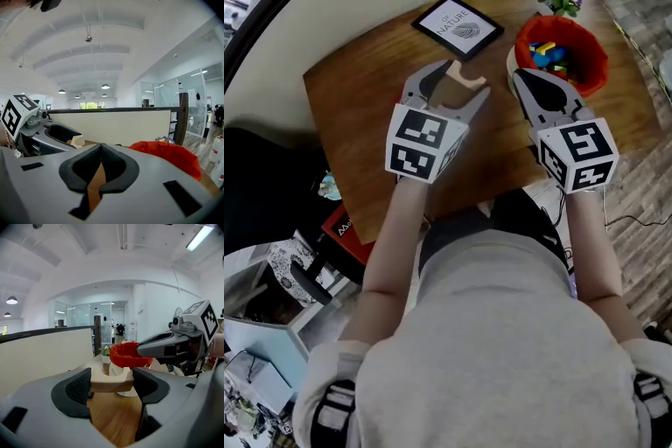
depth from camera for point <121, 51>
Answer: About 2.51 m.
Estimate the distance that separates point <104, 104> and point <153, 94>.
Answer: About 3.67 m.
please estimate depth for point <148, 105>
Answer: About 2.26 m.
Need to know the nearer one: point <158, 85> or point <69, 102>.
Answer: Point <158, 85>.
